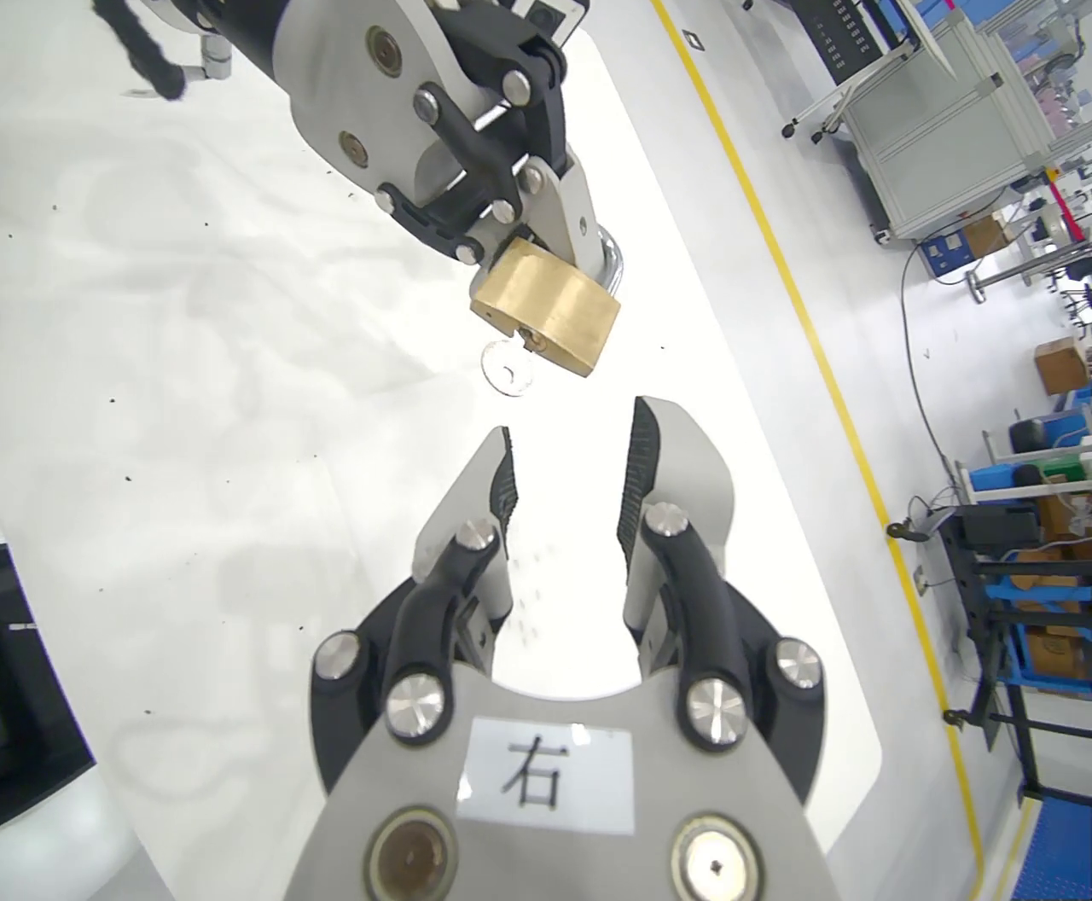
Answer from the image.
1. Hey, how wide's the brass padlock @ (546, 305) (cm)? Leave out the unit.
3.0
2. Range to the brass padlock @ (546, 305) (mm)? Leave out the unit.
132
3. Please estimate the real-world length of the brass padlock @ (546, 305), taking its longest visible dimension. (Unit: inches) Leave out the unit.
1.8
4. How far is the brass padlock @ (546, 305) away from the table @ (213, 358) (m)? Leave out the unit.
0.254
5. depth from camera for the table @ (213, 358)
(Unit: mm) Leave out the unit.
254
